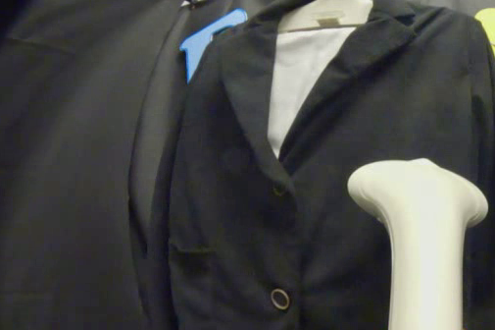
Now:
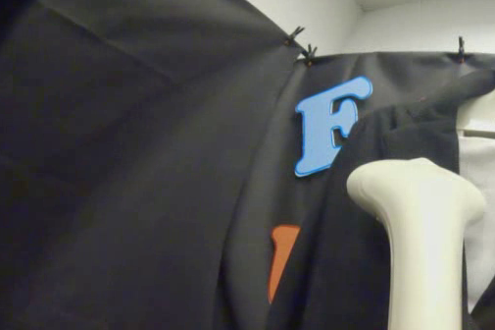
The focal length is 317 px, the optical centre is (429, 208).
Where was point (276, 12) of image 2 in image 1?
out of view
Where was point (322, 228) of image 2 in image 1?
[182, 123]
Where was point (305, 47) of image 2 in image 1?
out of view
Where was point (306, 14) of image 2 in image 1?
out of view
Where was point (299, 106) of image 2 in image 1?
[183, 45]
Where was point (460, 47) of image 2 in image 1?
out of view
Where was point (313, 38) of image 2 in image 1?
out of view
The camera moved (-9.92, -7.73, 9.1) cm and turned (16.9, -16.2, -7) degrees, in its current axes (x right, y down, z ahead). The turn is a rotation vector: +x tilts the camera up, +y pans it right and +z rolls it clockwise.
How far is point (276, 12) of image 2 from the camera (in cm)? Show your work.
In image 1: out of view, so can't triangulate
Depth ~ 110.8 cm
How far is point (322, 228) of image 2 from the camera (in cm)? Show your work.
In image 1: (182, 123)
Lens distortion: too large to triangulate
Depth ~ 31.2 cm
